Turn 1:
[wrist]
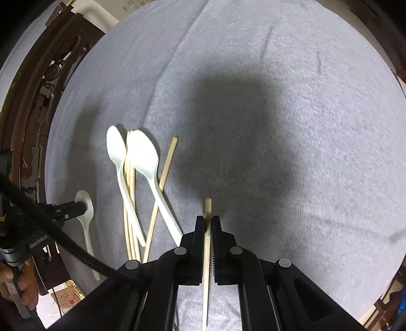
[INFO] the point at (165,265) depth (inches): 3
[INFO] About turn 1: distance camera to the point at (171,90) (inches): 7
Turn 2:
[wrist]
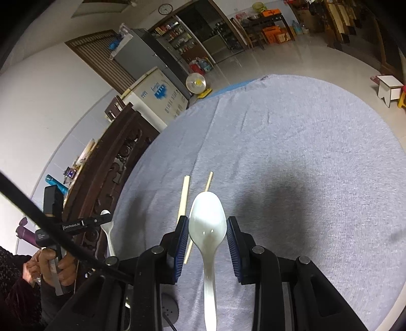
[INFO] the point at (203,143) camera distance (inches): 17
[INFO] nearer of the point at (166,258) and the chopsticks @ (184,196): point at (166,258)
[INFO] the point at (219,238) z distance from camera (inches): 5
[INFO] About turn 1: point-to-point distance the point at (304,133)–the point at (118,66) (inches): 12
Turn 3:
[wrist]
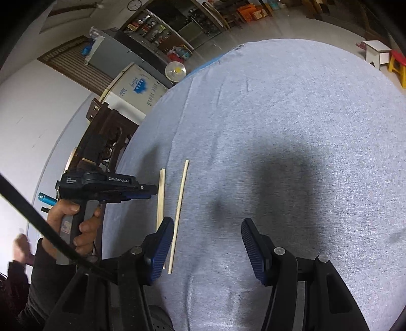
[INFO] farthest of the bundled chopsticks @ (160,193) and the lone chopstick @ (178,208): bundled chopsticks
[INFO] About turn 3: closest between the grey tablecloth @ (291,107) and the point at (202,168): grey tablecloth @ (291,107)
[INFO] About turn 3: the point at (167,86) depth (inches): 92
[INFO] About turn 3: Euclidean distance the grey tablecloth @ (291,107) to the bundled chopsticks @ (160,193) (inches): 11
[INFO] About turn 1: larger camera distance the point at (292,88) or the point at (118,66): point at (118,66)
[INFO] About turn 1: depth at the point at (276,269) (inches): 3
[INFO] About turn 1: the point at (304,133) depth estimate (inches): 5
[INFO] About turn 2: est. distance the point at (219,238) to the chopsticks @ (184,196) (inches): 10
